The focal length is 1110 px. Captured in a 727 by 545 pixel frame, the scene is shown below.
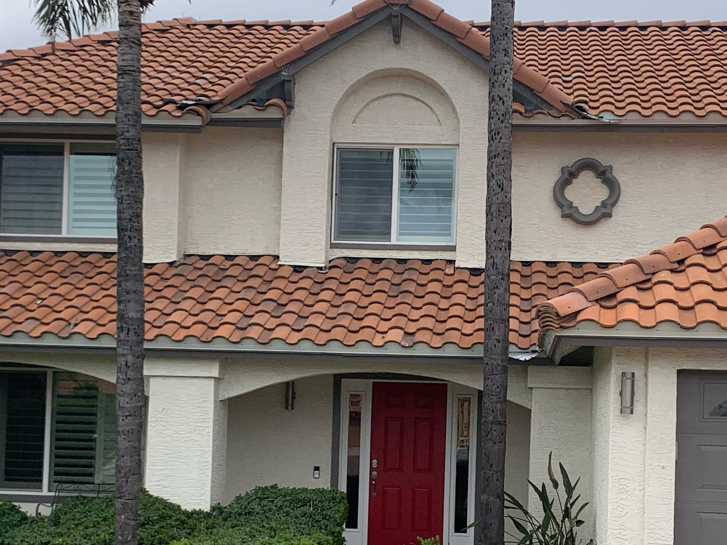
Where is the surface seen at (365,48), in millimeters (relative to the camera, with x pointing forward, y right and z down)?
(15190, 54, -2937)

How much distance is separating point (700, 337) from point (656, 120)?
5326 millimetres

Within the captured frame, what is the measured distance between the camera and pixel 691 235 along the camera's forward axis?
37.1 ft

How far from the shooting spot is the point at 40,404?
1497 cm

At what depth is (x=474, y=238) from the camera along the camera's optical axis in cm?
1467

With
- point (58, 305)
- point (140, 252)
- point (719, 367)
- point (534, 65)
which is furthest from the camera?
point (534, 65)

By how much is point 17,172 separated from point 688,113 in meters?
9.08

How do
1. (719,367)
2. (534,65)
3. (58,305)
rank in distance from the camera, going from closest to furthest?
(719,367) < (58,305) < (534,65)

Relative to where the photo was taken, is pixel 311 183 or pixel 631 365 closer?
pixel 631 365

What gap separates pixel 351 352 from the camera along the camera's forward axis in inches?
503

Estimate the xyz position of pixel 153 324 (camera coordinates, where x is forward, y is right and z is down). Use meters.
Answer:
(13.37, -2.47, 0.63)

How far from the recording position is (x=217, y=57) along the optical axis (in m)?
17.6

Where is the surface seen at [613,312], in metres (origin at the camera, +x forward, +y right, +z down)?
(9.84, 2.23, 0.36)

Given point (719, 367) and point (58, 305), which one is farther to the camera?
point (58, 305)

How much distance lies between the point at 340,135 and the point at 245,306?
2906mm

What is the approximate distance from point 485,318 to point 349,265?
337cm

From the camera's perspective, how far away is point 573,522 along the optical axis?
12.0m

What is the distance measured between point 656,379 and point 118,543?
579cm

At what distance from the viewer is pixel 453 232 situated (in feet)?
48.9

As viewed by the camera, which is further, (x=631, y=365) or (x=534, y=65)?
(x=534, y=65)

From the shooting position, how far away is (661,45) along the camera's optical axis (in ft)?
58.7

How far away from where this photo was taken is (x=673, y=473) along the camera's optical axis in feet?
32.3

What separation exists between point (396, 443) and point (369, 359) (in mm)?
2494
